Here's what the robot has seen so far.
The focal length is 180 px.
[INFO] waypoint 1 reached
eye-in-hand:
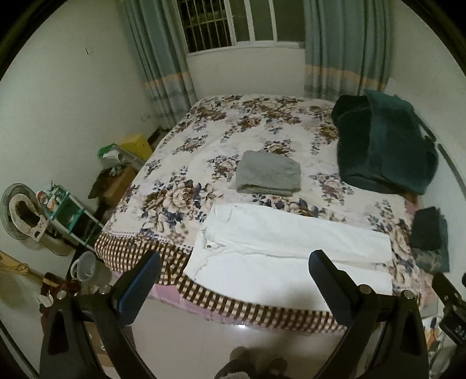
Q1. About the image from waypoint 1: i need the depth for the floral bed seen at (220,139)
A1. 112.8cm

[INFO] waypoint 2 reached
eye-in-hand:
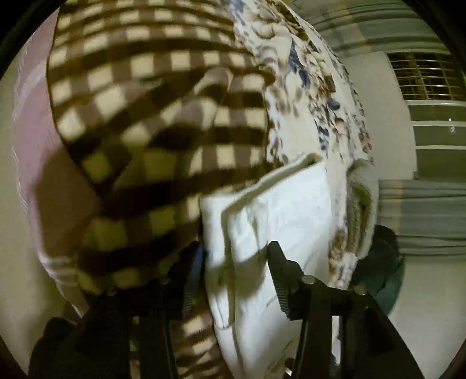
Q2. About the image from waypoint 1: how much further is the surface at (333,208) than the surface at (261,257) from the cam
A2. 9.9cm

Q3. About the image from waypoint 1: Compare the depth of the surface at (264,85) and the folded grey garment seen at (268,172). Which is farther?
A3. the surface at (264,85)

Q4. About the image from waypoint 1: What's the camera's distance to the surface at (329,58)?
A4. 115.6cm

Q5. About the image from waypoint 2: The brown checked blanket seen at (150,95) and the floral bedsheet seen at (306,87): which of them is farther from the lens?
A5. the floral bedsheet

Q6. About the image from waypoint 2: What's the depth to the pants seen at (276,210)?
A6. 14.0cm

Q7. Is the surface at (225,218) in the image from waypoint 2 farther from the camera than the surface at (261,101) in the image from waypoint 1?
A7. nope

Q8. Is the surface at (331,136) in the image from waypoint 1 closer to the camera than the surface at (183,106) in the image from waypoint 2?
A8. nope

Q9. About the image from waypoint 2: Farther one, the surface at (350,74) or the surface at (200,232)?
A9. the surface at (350,74)

